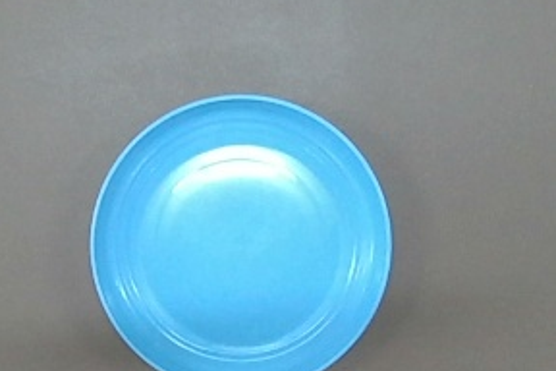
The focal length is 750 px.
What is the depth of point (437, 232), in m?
0.511
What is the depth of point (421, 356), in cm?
52.5
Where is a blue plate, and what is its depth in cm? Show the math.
Location: (240, 219)
Edge pixels: (91, 244), (390, 244)
Size in the image = 390 - 91 = 299 px
True size ≈ 19.7 cm
Distance = focal length · true size / size in the image = 750 · 19.7 / 299 = 49.4 cm
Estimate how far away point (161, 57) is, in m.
0.495
